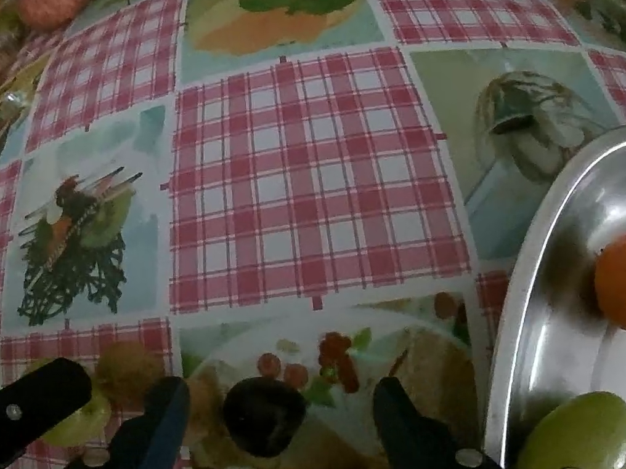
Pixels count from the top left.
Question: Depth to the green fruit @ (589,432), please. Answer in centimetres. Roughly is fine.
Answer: ~8 centimetres

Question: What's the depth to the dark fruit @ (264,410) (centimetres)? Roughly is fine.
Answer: ~12 centimetres

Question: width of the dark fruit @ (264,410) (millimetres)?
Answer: ~25 millimetres

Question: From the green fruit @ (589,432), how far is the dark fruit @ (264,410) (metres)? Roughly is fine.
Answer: ~0.11 metres

